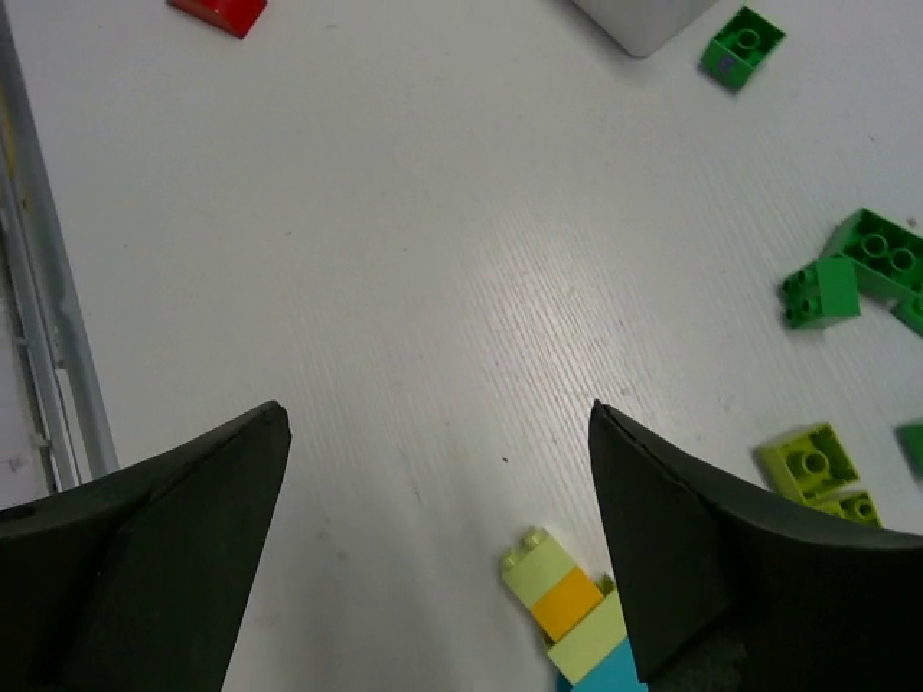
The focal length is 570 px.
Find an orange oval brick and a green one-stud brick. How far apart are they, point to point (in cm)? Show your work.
Orange oval brick: at (574, 594), depth: about 26.9 cm
Green one-stud brick: at (747, 36), depth: about 33.3 cm
Difference in the image plane: about 32.6 cm
Depth difference = 33.3 - 26.9 = 6.4 cm
Total distance = sqrt(difference in the image plane^2 + depth difference^2) = sqrt(32.6^2 + 6.4^2) = 33.2 cm
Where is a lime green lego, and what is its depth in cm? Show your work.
Location: (809, 464)
Edge pixels: (773, 482), (842, 446)
Size in pixels = sqrt((842 - 773)^2 + (482 - 446)^2) = 78 px
Actual size: about 3.8 cm
Depth = focal length * actual size / size in pixels = 570 * 3.8 / 78 = 27.8 cm
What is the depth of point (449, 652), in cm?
29.6
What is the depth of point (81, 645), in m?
0.070
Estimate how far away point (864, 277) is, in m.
0.305
